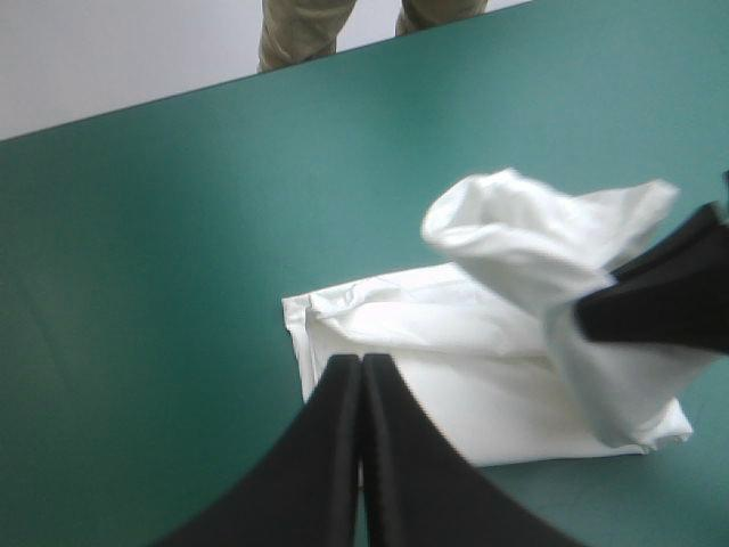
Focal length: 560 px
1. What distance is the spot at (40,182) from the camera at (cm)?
Around 52.2 cm.
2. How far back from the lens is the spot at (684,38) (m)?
Somewhere near 0.593 m.
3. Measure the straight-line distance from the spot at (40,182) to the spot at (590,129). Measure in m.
It comes to 0.519 m.
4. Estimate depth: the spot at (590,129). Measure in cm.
Somewhere near 54.8 cm.
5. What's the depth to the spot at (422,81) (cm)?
Roughly 57.2 cm.
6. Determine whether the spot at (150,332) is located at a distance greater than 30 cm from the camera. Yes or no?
Yes.
